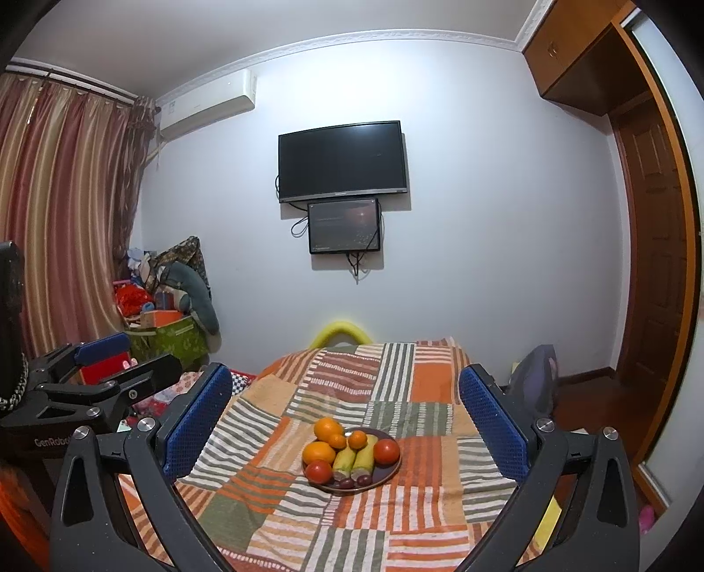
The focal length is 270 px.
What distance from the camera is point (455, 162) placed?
1327 millimetres

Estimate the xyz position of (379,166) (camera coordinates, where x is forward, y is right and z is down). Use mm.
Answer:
(1343, 193, -668)

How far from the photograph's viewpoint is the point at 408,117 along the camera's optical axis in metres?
1.326

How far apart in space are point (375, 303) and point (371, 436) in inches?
42.47

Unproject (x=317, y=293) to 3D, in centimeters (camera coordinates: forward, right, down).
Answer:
(158.6, -15.7, 0.9)

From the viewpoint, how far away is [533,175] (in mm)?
1241

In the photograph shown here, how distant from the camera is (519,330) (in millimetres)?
1403

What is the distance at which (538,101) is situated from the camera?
3.661 ft

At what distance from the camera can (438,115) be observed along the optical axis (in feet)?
4.231

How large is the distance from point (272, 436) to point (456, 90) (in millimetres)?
1919

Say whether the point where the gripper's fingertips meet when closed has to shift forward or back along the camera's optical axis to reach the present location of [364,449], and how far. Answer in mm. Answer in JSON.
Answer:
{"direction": "forward", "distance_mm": 321}

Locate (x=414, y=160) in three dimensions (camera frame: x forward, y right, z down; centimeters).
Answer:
(136.9, 39.5, -73.8)

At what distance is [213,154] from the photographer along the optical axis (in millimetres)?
1569

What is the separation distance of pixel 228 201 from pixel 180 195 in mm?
474

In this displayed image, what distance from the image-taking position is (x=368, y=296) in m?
1.538

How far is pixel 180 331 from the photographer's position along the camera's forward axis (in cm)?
147.0

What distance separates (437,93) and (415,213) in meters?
0.812

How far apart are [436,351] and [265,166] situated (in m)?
1.433

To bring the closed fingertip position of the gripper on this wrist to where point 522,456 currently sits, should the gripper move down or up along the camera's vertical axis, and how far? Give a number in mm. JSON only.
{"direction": "down", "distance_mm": 19}

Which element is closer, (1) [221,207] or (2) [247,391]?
(2) [247,391]

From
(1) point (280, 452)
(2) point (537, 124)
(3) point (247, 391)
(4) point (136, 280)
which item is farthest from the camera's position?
(4) point (136, 280)

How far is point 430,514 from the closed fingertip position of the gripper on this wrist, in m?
0.381

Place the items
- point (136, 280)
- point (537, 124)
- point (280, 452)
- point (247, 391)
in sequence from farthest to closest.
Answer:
point (136, 280) → point (537, 124) → point (247, 391) → point (280, 452)

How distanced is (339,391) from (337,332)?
877 millimetres

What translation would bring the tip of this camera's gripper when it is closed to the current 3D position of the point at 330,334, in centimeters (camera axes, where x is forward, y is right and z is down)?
(144.5, -7.8, 21.4)
